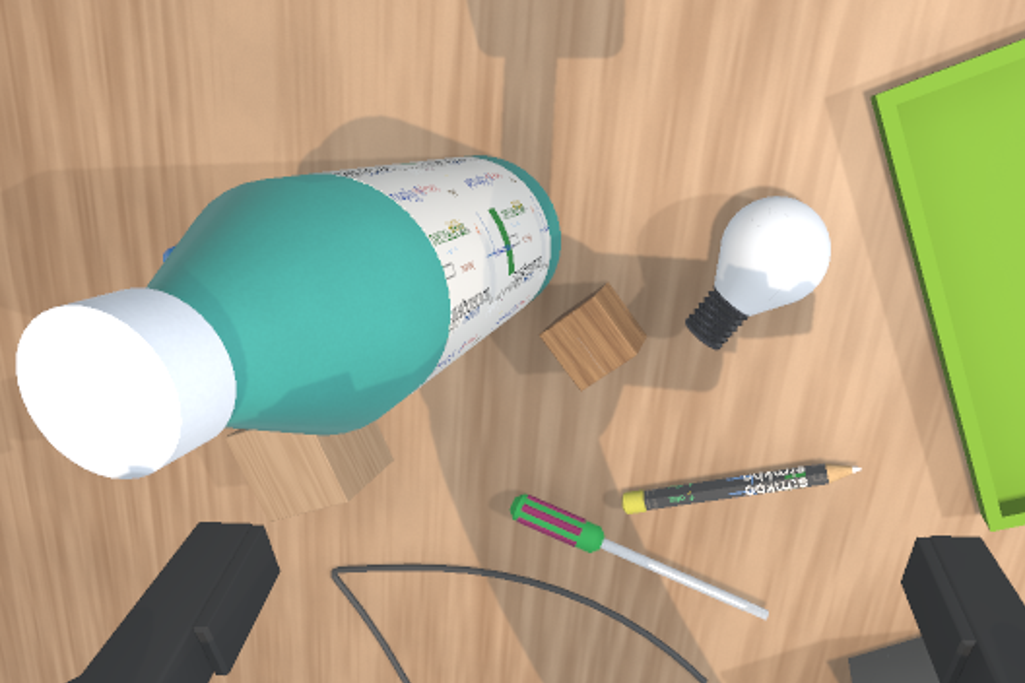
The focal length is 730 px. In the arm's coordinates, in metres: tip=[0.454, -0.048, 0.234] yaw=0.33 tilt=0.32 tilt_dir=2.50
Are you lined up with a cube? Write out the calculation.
Cube: pixel (595, 336)
Spot straight below the gripper: (696, 288)
Gap right in the image ~ -0.033 m
Gap up in the image ~ -0.014 m
Image right, in the arm's axes = (cos(yaw), sin(yaw)) = (cos(0.33), sin(0.33)) = (0.946, 0.324)
Image up, in the arm's axes = (-sin(yaw), cos(yaw)) = (-0.324, 0.946)
Move = gap right * image right + gap up * image up = -0.033 * (0.946, 0.324) + (-0.014) * (-0.324, 0.946) = (-0.027, -0.024) m
Goal = tip + move = (0.454, -0.048) + (-0.027, -0.024) = (0.427, -0.072) m
Length of the move = sqrt((-0.027)**2 + (-0.024)**2) = 0.036 m
Lined up (within 0.02 m)? 0.036 >= 0.02, so no
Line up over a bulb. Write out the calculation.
Bulb: pixel (761, 266)
Spot straight below the gripper: (696, 288)
Gap right in the image ~ 0.023 m
Gap up in the image ~ 0.017 m
Image right, in the arm's axes = (cos(yaw), sin(yaw)) = (cos(0.33), sin(0.33)) = (0.946, 0.324)
Image up, in the arm's axes = (-sin(yaw), cos(yaw)) = (-0.324, 0.946)
Move = gap right * image right + gap up * image up = 0.023 * (0.946, 0.324) + 0.017 * (-0.324, 0.946) = (0.016, 0.024) m
Goal = tip + move = (0.454, -0.048) + (0.016, 0.024) = (0.470, -0.024) m
Length of the move = sqrt(0.016**2 + 0.024**2) = 0.029 m
Lined up before moving (within 0.02 m)? 0.029 >= 0.02, so no
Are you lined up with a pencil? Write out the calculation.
Pencil: pixel (734, 487)
Spot straight below the gripper: (696, 288)
Gap right in the image ~ 0.020 m
Gap up in the image ~ -0.077 m
Image right, in the arm's axes = (cos(yaw), sin(yaw)) = (cos(0.33), sin(0.33)) = (0.946, 0.324)
Image up, in the arm's axes = (-sin(yaw), cos(yaw)) = (-0.324, 0.946)
Move = gap right * image right + gap up * image up = 0.020 * (0.946, 0.324) + (-0.077) * (-0.324, 0.946) = (0.044, -0.066) m
Goal = tip + move = (0.454, -0.048) + (0.044, -0.066) = (0.498, -0.114) m
Length of the move = sqrt(0.044**2 + (-0.066)**2) = 0.079 m
Lined up (within 0.02 m)? 0.079 >= 0.02, so no
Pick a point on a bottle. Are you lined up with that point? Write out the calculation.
Bottle: pixel (292, 311)
Spot straight below the gripper: (696, 288)
Gap right in the image ~ -0.066 m
Gap up in the image ~ 0.024 m, after correcting for the viewing angle (in raw pixels, the point is below the landing spot)
Image right, in the arm's axes = (cos(yaw), sin(yaw)) = (cos(0.33), sin(0.33)) = (0.946, 0.324)
Image up, in the arm's axes = (-sin(yaw), cos(yaw)) = (-0.324, 0.946)
Move = gap right * image right + gap up * image up = -0.066 * (0.946, 0.324) + 0.024 * (-0.324, 0.946) = (-0.070, 0.001) m
Goal = tip + move = (0.454, -0.048) + (-0.070, 0.001) = (0.384, -0.047) m
Length of the move = sqrt((-0.070)**2 + 0.001**2) = 0.070 m
Lined up (within 0.02 m)? 0.070 >= 0.02, so no
